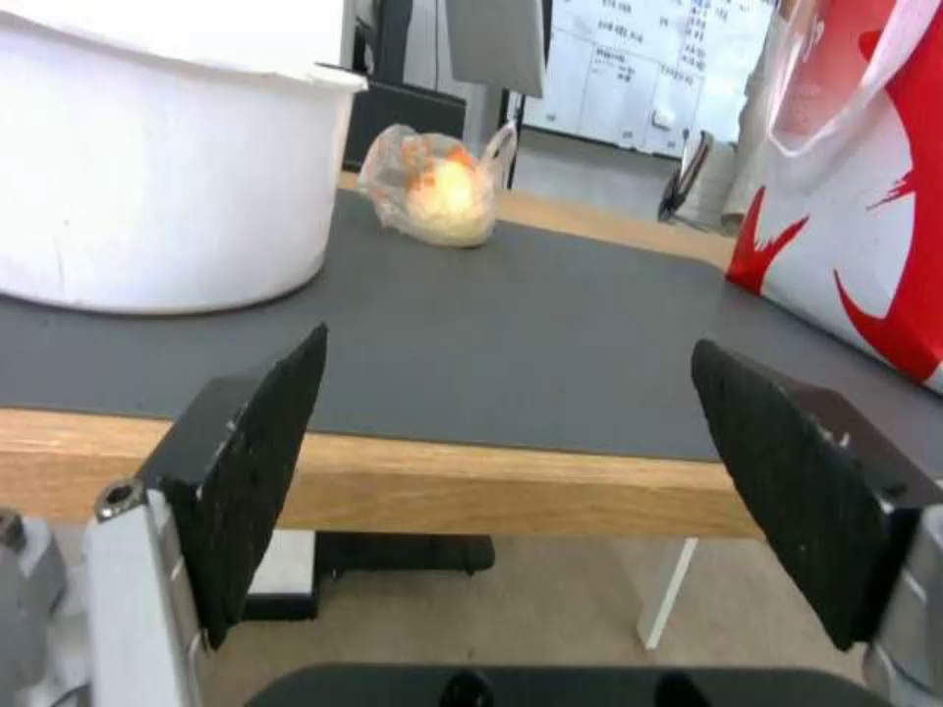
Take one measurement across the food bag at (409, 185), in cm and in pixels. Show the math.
True span ≈ 12.2 cm
Endpoints: (359, 185), (501, 185)
Span in the image = 501 - 359 = 142 px
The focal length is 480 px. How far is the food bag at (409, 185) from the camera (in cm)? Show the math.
Distance = focal length · true span / span in the image = 480 · 12.2 / 142 = 41.2 cm
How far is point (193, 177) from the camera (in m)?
0.200
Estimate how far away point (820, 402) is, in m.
0.092
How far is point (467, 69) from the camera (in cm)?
192.9
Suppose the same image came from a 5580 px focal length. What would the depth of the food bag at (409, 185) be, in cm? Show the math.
Distance = focal length · true span / span in the image = 5580 · 12.2 / 142 = 479.4 cm
